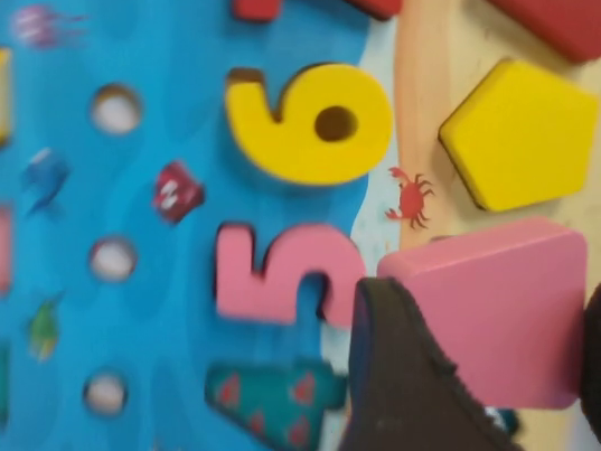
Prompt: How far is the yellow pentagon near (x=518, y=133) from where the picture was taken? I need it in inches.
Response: 6.3

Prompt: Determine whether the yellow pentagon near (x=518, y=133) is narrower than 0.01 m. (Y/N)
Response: N

